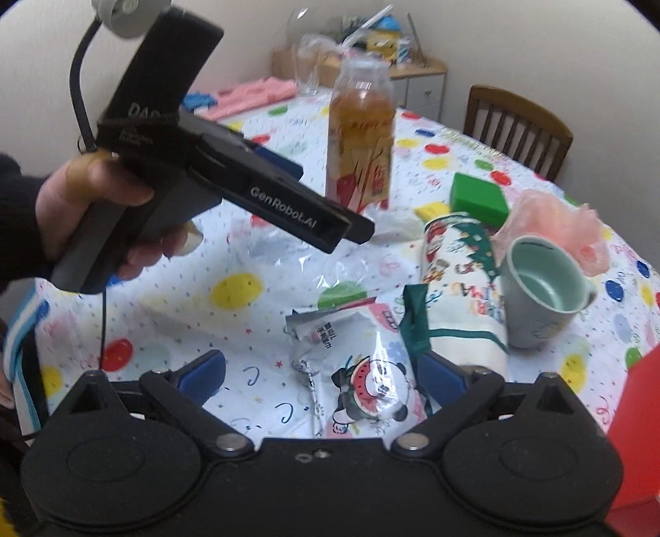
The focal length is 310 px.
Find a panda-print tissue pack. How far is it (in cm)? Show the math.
Location: (349, 353)
Opposite edges: (310, 389), (409, 358)
Size in pixels = √((409 - 310)² + (389 - 358)²) = 104 px
Real size ≈ 6.9 cm
Distance from the camera = focal length × real size / size in pixels = 310 × 6.9 / 104 = 20.6 cm
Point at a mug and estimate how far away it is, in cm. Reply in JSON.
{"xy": [546, 288], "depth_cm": 25.0}
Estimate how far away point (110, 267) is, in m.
0.16
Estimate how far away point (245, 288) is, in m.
0.29
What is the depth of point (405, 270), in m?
0.31
